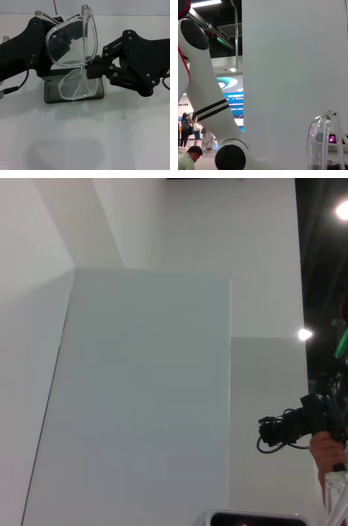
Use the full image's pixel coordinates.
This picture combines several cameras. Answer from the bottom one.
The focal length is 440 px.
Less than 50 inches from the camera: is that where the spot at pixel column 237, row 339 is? No.
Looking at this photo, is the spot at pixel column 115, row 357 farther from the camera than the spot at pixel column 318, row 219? No.
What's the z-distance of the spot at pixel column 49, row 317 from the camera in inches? 37.5 inches.
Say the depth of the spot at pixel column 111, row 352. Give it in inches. 39.3 inches.
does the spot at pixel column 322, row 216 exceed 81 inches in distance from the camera Yes.
